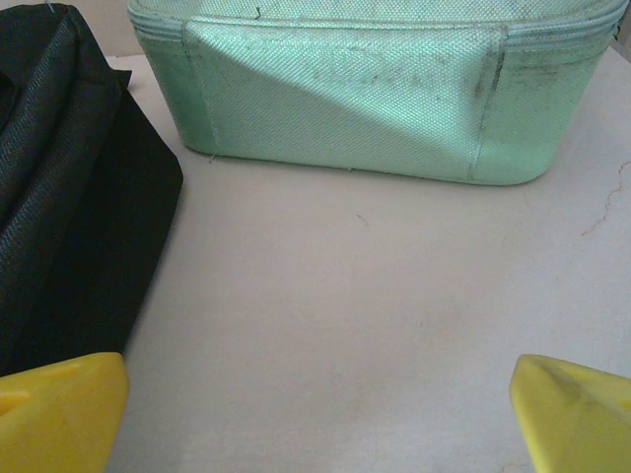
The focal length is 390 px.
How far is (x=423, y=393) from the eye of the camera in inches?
6.00

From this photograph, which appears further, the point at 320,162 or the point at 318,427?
the point at 320,162

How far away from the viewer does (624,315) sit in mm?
166

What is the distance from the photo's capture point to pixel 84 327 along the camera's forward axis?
148 millimetres

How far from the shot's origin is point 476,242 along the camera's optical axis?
198 mm

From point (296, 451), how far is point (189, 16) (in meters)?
0.209

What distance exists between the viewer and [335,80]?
19.2cm

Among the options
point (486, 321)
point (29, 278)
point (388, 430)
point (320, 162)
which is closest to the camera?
point (29, 278)

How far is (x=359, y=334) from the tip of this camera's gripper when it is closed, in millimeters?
80

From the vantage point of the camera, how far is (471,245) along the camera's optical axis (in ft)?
0.647

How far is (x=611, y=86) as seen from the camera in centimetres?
28.5

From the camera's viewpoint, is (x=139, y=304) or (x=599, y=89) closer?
(x=139, y=304)

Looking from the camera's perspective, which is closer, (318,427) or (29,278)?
(29,278)

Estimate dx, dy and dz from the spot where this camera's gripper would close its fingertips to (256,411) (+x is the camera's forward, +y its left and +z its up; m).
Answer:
(0.060, 0.024, -0.036)

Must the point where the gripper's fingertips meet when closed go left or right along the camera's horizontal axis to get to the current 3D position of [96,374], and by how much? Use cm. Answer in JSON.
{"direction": "left", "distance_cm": 4.9}

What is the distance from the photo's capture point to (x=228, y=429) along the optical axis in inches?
5.91

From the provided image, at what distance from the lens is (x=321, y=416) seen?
0.150 m

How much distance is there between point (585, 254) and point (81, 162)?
0.230m

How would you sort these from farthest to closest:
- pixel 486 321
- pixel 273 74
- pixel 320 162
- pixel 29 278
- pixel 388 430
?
pixel 320 162 > pixel 273 74 > pixel 486 321 > pixel 388 430 > pixel 29 278

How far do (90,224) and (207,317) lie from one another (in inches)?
2.58

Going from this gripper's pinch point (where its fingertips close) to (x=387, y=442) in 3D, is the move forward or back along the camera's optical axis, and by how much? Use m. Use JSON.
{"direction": "forward", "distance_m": 0.049}

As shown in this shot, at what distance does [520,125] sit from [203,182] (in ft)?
0.596

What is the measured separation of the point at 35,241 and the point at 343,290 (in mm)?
124

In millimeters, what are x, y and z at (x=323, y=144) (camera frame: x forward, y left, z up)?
(225, -7, 53)

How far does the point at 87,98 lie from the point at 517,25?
7.13 inches

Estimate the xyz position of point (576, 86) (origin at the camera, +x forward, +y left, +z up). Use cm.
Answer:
(17.1, -11.8, 6.6)

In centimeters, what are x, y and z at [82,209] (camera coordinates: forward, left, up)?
(15.4, 9.3, 1.0)
